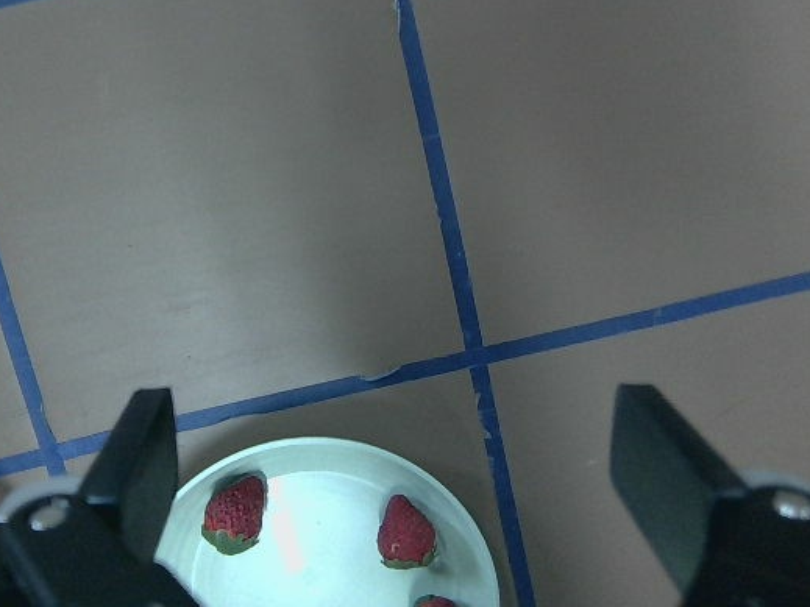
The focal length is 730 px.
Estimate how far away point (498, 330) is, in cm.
39.0
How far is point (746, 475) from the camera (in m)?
0.403
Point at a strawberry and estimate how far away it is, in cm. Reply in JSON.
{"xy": [406, 537], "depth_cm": 37.3}
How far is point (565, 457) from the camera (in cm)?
40.0
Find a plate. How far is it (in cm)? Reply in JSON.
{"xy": [316, 556], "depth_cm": 40.2}
